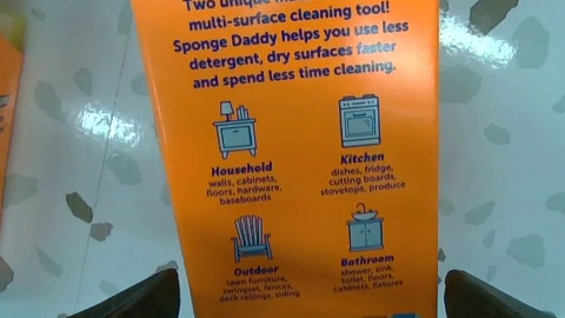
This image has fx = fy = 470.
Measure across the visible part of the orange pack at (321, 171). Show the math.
Real span ≈ 6.8 cm
Endpoints: (167, 171), (437, 171)
Span in the image = 437 - 167 = 270 px
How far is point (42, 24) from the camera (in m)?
0.164
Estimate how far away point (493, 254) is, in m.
0.205
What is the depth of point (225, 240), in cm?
12.3
